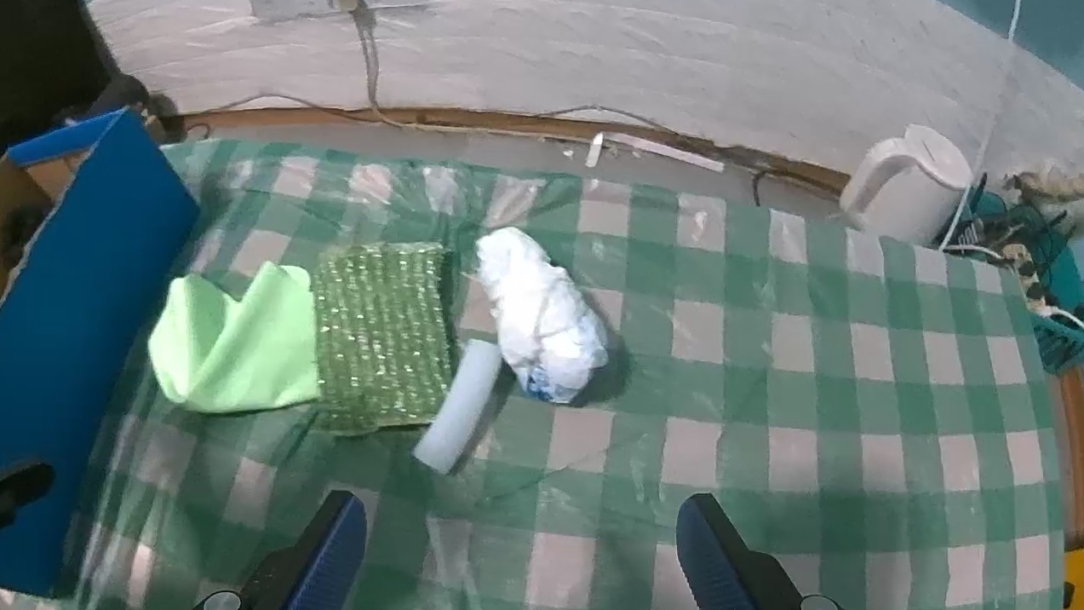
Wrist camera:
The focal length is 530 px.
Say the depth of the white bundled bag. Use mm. I'd say 241 mm.
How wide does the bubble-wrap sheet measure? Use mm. It measures about 74 mm.
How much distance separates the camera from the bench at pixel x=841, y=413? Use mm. Roughly 258 mm.
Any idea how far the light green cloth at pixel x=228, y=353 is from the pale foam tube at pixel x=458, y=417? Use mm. Roughly 133 mm in a straight line.
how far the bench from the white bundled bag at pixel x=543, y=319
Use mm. Somewhere around 179 mm.
